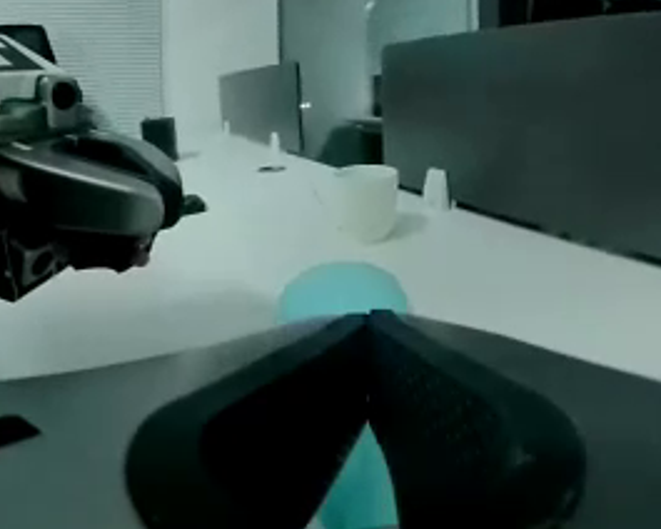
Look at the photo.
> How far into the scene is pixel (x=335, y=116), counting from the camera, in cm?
188.8 cm.
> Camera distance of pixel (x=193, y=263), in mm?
434 mm.
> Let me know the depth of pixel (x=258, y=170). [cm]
84.9 cm.
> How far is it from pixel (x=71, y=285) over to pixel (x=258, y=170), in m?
0.538 m.
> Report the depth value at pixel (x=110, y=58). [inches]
55.2 in.
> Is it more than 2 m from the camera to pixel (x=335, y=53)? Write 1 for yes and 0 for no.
0
